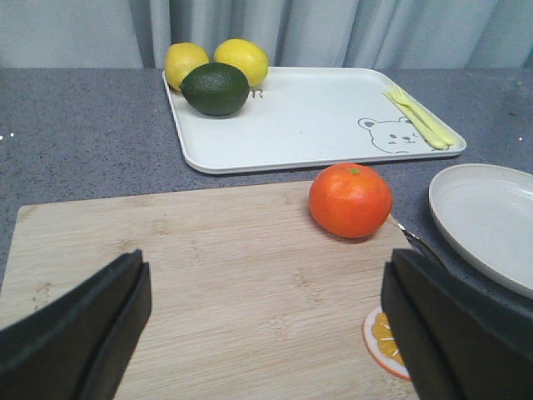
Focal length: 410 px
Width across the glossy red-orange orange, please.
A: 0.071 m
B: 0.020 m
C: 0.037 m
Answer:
A: 0.071 m
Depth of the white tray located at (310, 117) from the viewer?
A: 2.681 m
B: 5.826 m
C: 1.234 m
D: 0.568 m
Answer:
D: 0.568 m
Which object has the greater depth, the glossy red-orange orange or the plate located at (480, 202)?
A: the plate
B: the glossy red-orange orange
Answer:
A: the plate
